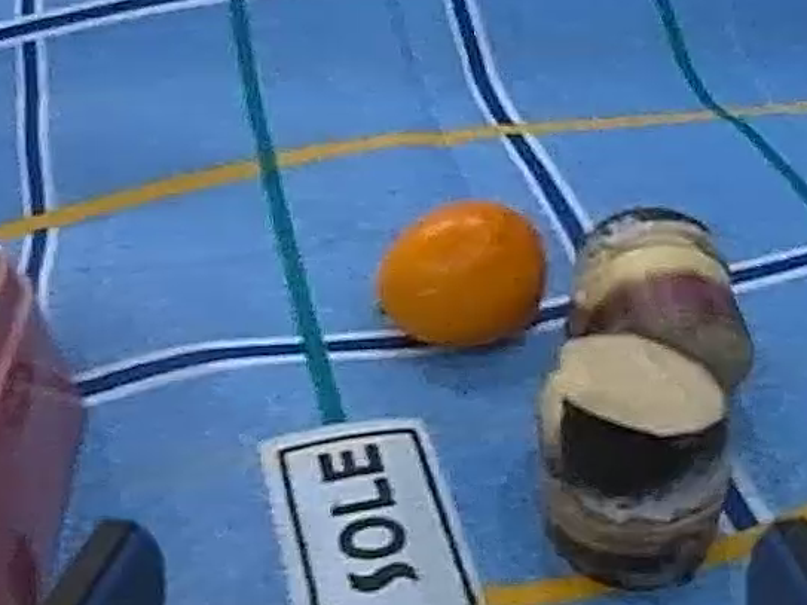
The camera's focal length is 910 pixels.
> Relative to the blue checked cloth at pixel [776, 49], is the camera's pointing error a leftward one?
yes
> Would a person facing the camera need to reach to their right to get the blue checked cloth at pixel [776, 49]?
no
